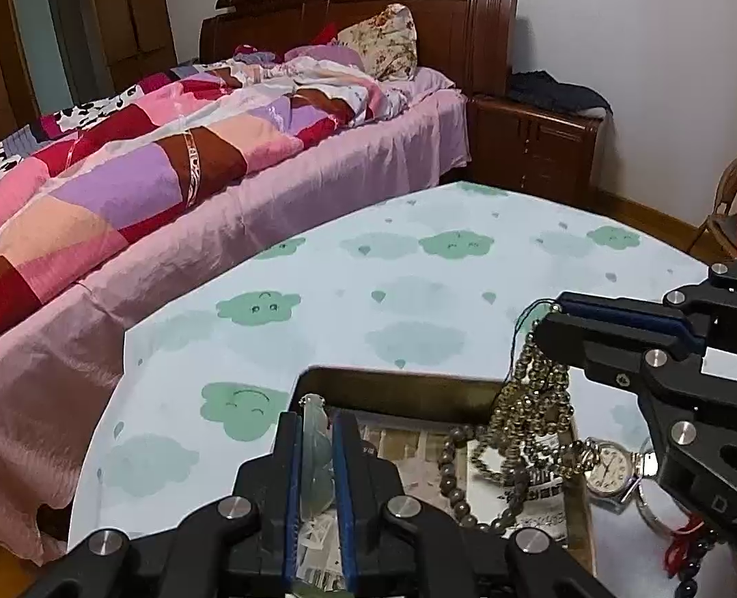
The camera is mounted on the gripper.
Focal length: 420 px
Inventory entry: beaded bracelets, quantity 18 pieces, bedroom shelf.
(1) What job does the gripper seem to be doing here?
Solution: Sorting or moving jewelry
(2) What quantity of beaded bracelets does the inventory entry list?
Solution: The entry lists 18 pieces.
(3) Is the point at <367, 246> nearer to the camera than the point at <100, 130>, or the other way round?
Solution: point at <367, 246>
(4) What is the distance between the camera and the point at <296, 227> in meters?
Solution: 0.972
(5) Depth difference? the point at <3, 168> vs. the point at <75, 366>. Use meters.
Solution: 0.388
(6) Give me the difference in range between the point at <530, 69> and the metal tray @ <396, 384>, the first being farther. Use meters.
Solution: 1.381
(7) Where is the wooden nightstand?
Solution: The wooden nightstand is next to the head of the bed.
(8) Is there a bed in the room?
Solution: Yes, there is.
